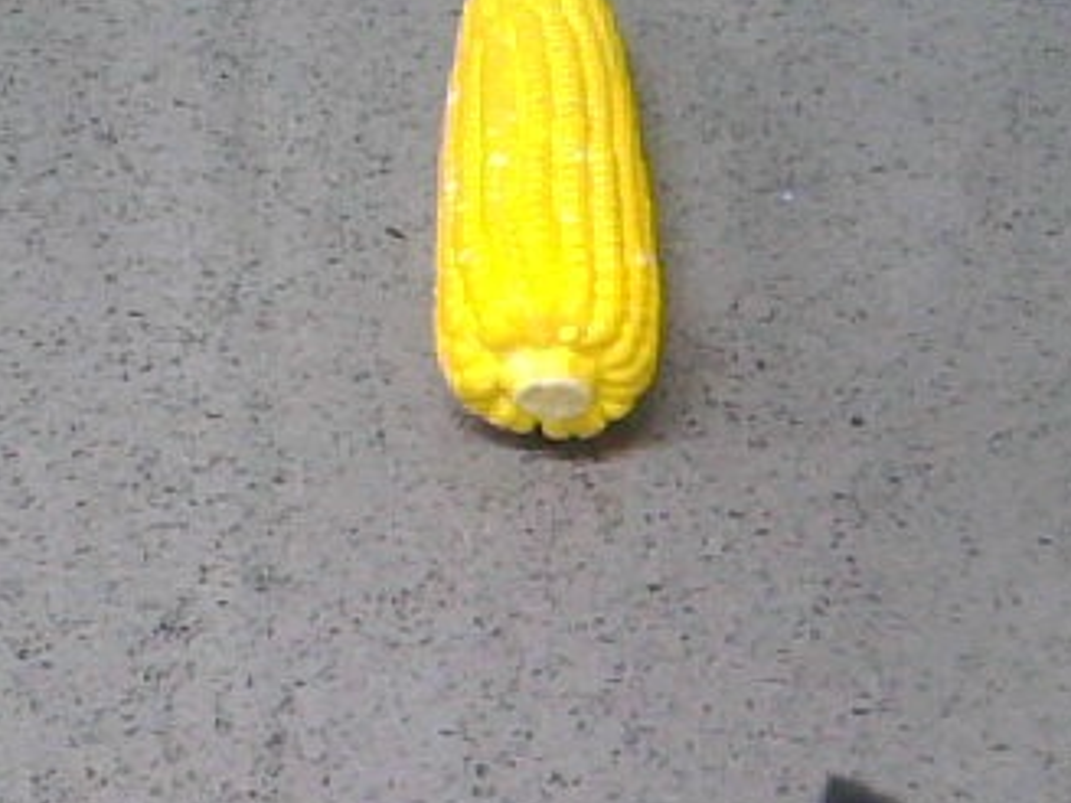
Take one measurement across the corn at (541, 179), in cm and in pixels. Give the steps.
True span ≈ 4.9 cm
Endpoints: (439, 179), (648, 179)
Span in pixels = 648 − 439 = 209 px
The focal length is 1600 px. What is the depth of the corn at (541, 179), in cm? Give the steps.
Depth = focal length × true span ÷ span in pixels = 1600 × 4.9 ÷ 209 = 37.5 cm
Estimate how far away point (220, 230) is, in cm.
41.5
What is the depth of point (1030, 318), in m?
0.41
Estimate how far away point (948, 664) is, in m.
0.34
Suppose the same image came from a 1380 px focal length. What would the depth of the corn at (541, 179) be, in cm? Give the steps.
Depth = focal length × true span ÷ span in pixels = 1380 × 4.9 ÷ 209 = 32.4 cm
